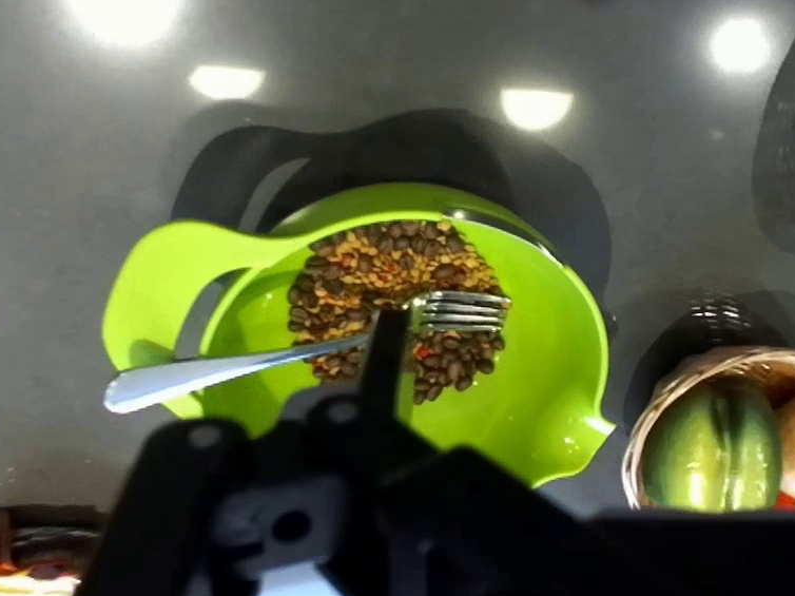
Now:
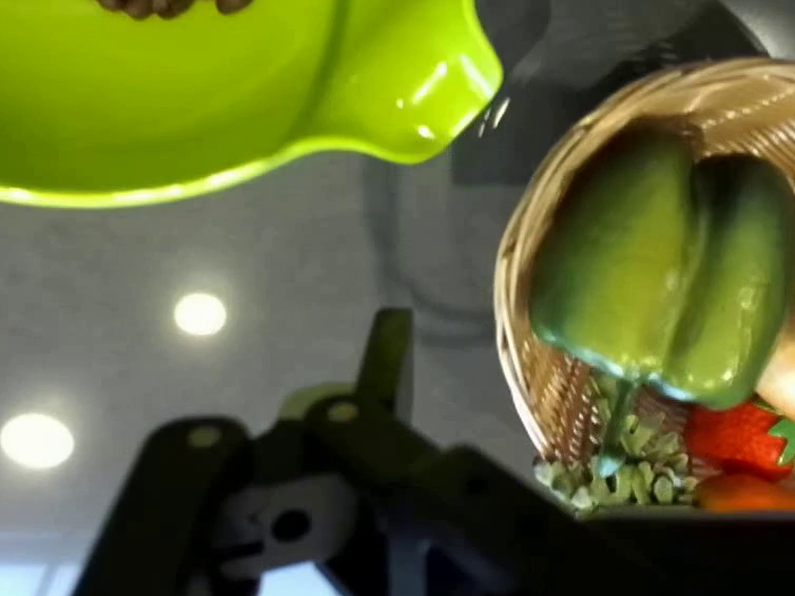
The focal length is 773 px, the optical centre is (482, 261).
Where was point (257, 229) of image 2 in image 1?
hidden
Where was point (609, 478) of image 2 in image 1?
hidden
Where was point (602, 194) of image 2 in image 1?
[671, 429]
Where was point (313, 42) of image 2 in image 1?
[513, 403]
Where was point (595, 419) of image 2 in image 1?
hidden
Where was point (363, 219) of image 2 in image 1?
hidden
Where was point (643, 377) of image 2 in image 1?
hidden
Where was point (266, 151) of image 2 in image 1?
hidden
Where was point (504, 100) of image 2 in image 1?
hidden
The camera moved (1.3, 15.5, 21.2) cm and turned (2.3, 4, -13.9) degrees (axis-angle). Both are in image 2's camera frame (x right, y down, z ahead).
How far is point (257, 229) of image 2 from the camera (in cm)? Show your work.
Match in image 1: hidden, so can't triangulate
Depth ≈ 28.8 cm
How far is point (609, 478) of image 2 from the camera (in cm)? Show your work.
Match in image 1: hidden, so can't triangulate
Depth ≈ 28.9 cm
